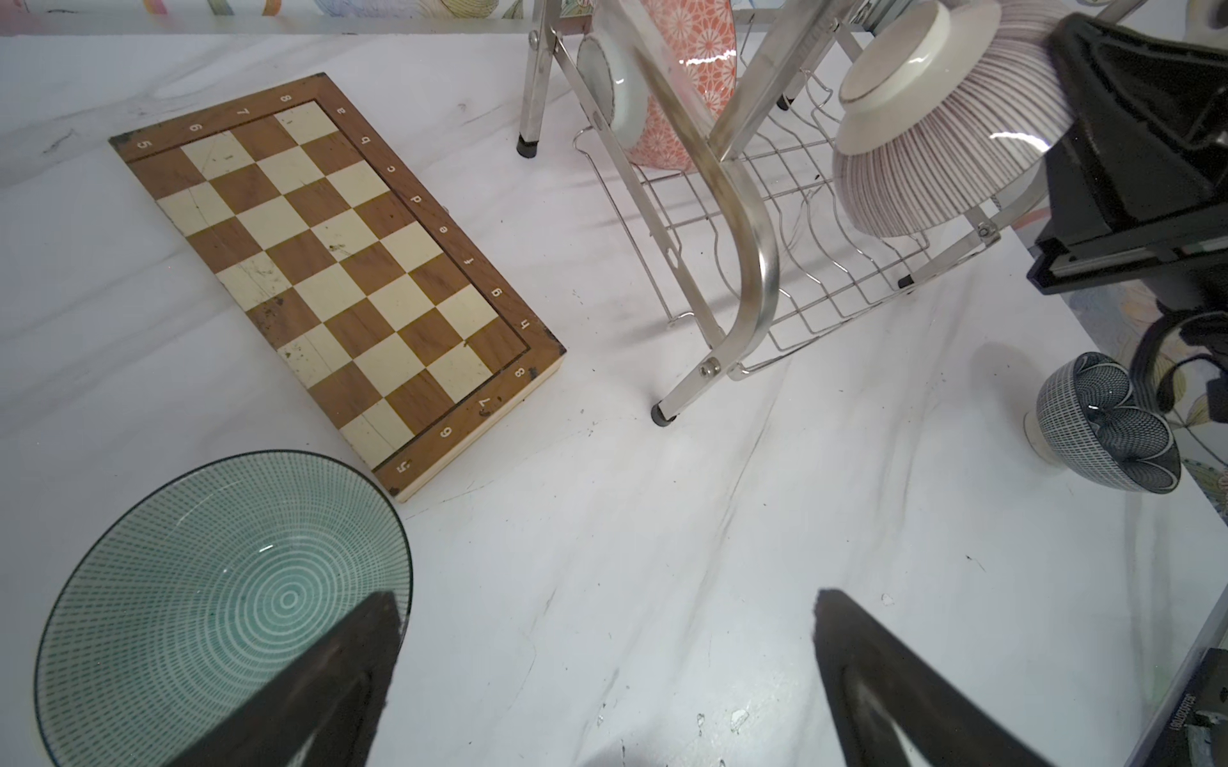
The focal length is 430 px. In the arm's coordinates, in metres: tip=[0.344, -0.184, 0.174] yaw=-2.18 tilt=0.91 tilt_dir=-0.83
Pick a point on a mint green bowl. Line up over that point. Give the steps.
Mint green bowl: at (219, 598)
Going straight down, the gripper lands at: (523, 594)
Offset right in the image ~ -0.135 m
Offset up in the image ~ 0.001 m
Image right, in the arm's axes = (cos(yaw), sin(yaw)) = (cos(-2.18), sin(-2.18)) = (-0.572, -0.820)
Image up, in the arm's axes = (-sin(yaw), cos(yaw)) = (0.820, -0.572)
Move = offset right * image right + offset up * image up = -0.135 * (-0.572, -0.820) + 0.001 * (0.820, -0.572) = (0.078, 0.110) m
Goal = tip + move = (0.344, -0.184) + (0.078, 0.110) = (0.422, -0.074) m
Length of the move = sqrt(0.078**2 + 0.110**2) = 0.135 m
Lined up already (within 0.02 m)? 0.135 >= 0.02, so no
